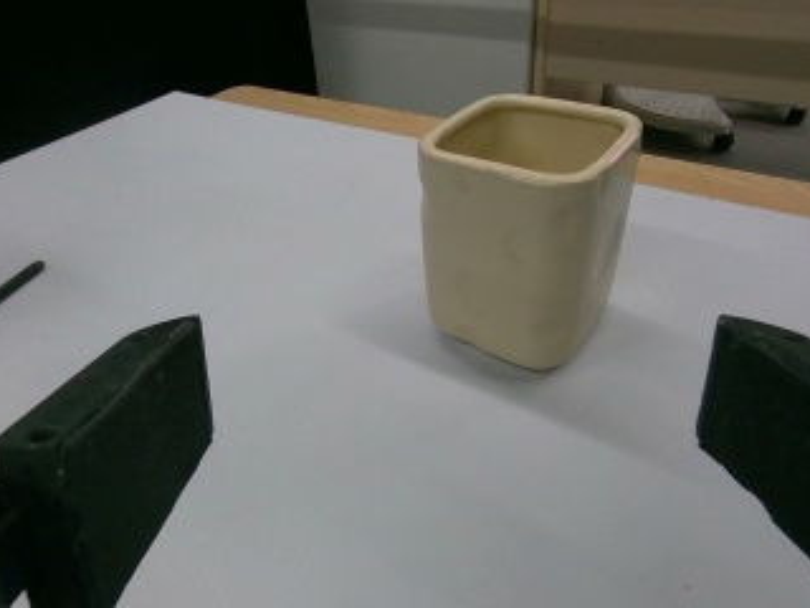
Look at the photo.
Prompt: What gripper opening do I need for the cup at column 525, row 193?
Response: 3.6 inches wide.

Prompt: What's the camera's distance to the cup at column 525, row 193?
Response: 8.2 inches.

